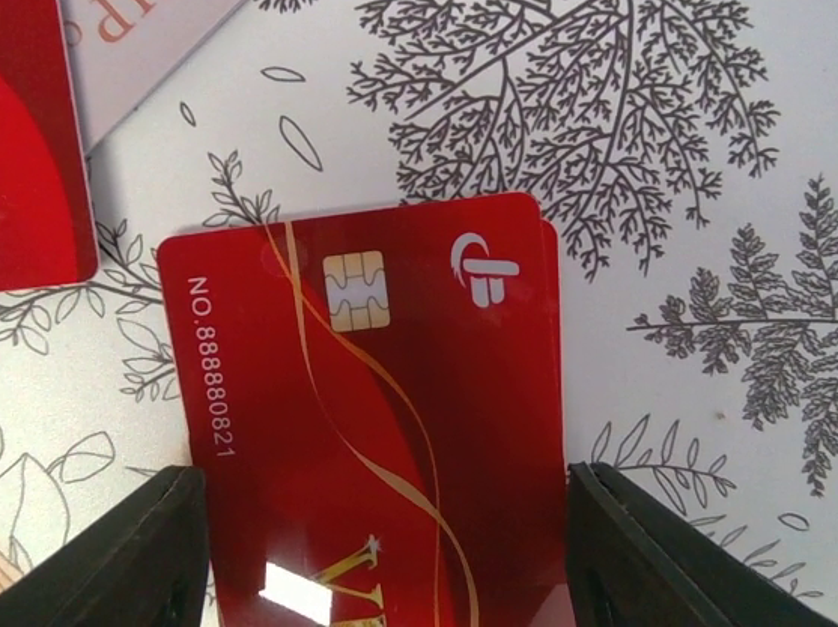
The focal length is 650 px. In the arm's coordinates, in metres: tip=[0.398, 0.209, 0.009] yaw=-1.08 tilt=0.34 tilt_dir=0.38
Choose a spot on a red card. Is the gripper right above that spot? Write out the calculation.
Red card: at (361, 322)
Where the gripper would land: (393, 499)
Gap right in the image: about -0.004 m
Gap up in the image: about 0.026 m
Image right, in the arm's axes = (cos(yaw), sin(yaw)) = (cos(-1.08), sin(-1.08)) = (0.471, -0.882)
Image up, in the arm's axes = (-sin(yaw), cos(yaw)) = (0.882, 0.471)
Move = gap right * image right + gap up * image up = -0.004 * (0.471, -0.882) + 0.026 * (0.882, 0.471) = (0.021, 0.016) m
New position = tip + move = (0.398, 0.209) + (0.021, 0.016) = (0.419, 0.225) m
Distance to move = sqrt(0.021^2 + 0.016^2) = 0.026 m
Lined up (within 0.02 m)? 0.026 >= 0.02, so no
